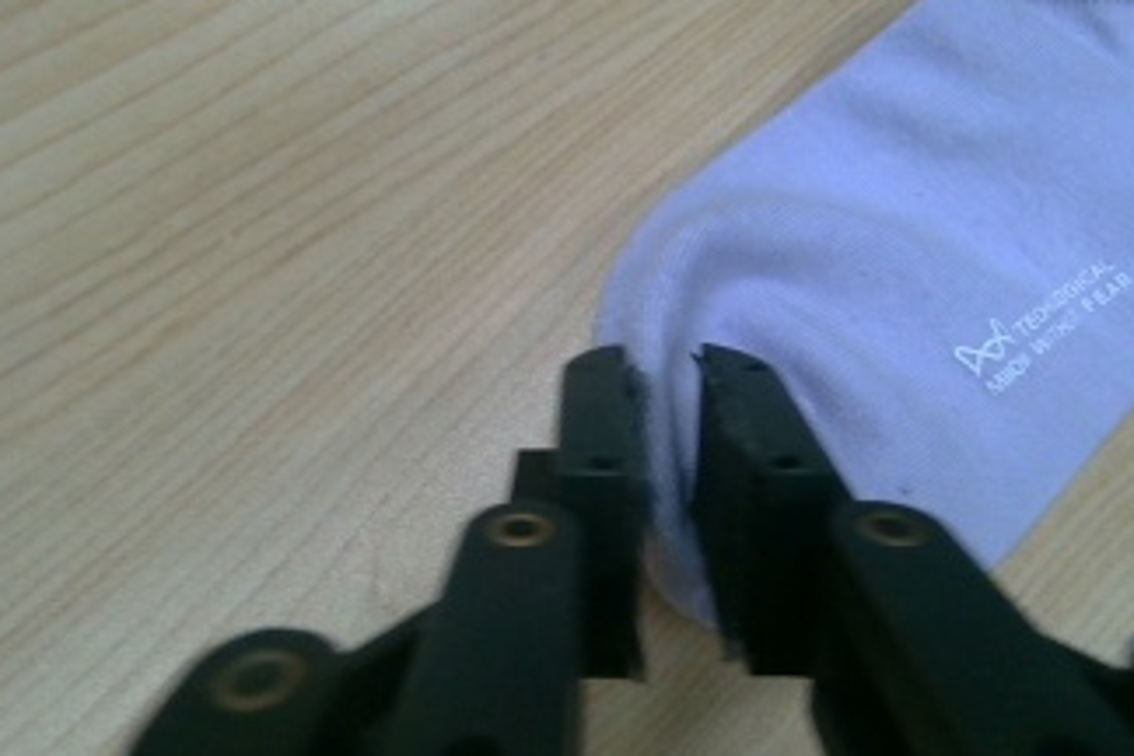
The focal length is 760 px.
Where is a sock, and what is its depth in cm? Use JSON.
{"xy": [988, 222], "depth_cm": 13.7}
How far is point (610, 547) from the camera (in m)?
0.077
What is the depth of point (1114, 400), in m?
0.130
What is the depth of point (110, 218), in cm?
13.1
